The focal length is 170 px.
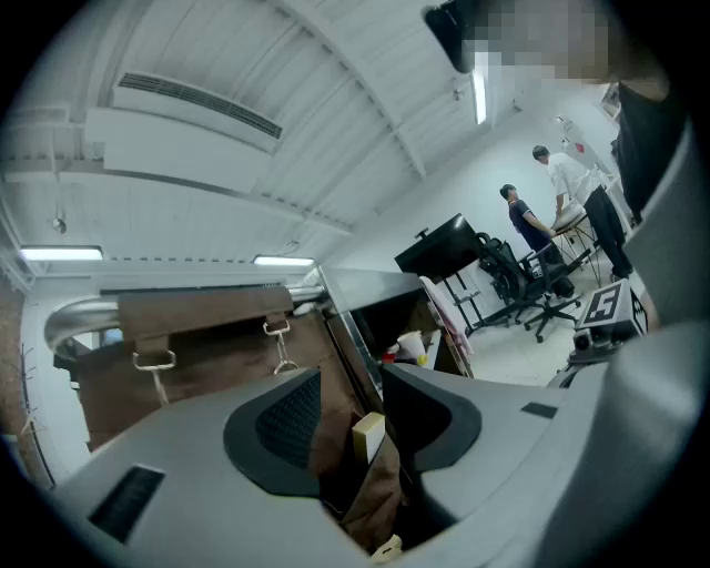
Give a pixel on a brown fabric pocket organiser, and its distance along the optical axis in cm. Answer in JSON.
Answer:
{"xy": [222, 354], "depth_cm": 11.5}

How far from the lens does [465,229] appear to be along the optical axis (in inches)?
94.44

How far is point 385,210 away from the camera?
3430mm

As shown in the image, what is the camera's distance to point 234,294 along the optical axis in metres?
0.130

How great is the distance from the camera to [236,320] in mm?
120

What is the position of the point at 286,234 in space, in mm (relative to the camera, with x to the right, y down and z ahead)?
(-1191, -837, 2799)

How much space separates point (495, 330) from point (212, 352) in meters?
3.221

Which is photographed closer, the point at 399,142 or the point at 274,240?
the point at 399,142

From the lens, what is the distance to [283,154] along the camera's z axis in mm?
1605

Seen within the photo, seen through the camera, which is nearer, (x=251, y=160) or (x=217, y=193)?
(x=251, y=160)

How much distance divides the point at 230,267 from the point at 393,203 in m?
3.523

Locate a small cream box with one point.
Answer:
(371,436)

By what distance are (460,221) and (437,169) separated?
136.6 cm

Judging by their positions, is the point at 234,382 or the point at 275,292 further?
the point at 275,292

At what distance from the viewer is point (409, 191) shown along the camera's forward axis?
315.5 cm

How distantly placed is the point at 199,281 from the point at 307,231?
220.5cm

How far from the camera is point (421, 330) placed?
0.876 metres

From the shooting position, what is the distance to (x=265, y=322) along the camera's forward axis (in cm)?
14.2

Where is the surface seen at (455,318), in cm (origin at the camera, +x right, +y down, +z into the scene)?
(63.8, 23.5, 94.5)
